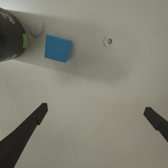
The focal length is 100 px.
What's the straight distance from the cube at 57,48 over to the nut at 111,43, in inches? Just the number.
2.4
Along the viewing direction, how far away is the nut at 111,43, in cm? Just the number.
11.3
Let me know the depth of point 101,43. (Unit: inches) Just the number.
4.6
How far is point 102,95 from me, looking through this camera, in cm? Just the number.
14.5
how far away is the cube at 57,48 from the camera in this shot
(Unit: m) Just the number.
0.098
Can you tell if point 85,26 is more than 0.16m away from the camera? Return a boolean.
false
